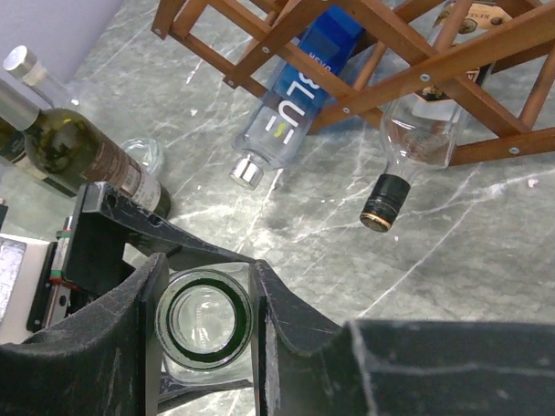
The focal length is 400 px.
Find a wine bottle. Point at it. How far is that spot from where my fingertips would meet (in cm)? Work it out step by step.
Where the fingertips would meet: at (212, 267), depth ≈ 14.9 cm
Wine bottle: at (77, 95), depth ≈ 47.6 cm
Ahead = object depth − fingertip depth = 47.6 − 14.9 = 32.7 cm
Right of the fingertips ≈ -17.6 cm
Down from the fingertips ≈ -16.6 cm
Distance = √(ahead² + right² + down²) = √(32.7² + (-17.6)² + (-16.6)²) = 40.7 cm
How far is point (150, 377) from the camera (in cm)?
11.0
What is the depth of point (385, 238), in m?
0.43
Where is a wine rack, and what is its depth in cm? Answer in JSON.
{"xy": [549, 27], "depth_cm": 22.6}
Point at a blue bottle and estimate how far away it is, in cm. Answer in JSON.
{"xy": [267, 143], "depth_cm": 42.7}
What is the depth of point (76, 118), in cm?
40.6
